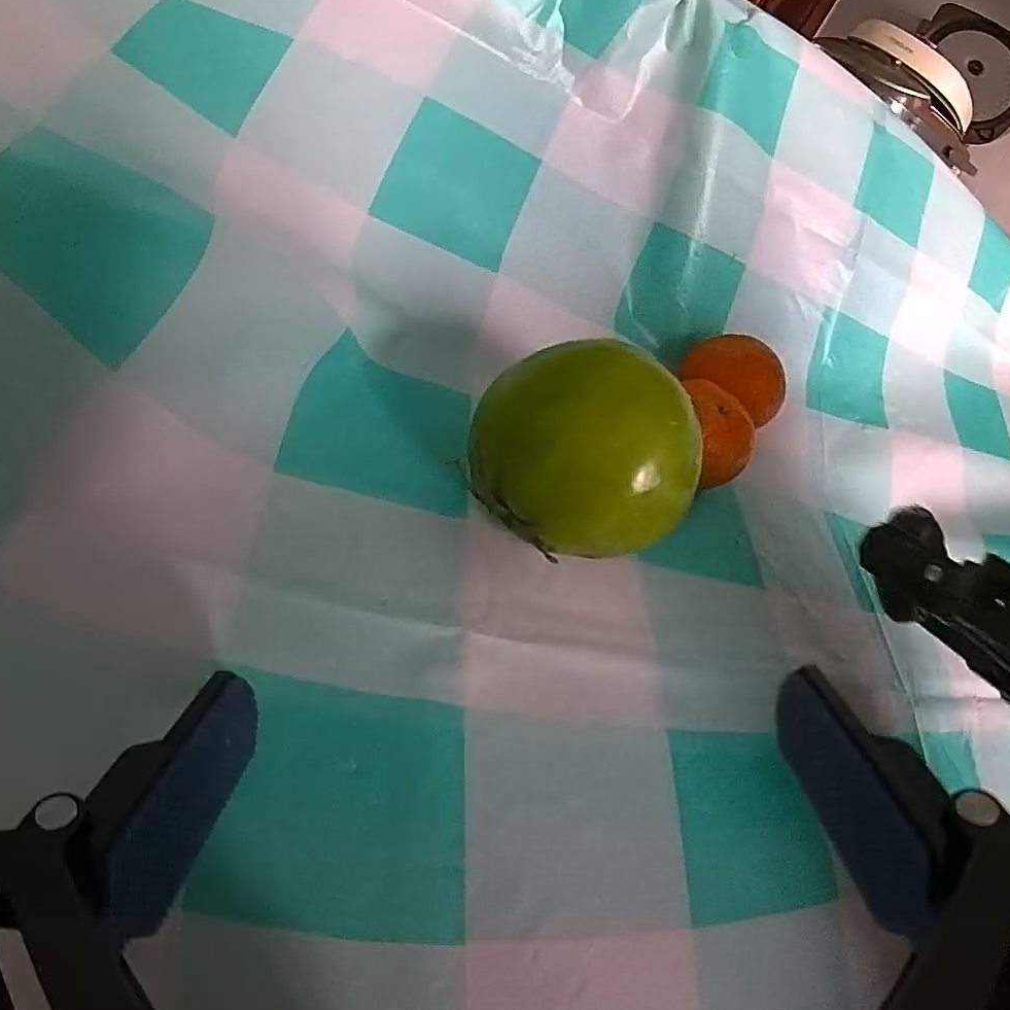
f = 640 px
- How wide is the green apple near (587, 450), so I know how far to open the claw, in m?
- 0.061 metres
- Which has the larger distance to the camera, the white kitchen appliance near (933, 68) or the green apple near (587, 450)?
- the white kitchen appliance
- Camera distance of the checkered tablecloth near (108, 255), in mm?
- 109 millimetres
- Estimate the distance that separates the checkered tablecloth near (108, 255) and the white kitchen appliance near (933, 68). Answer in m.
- 1.034 metres
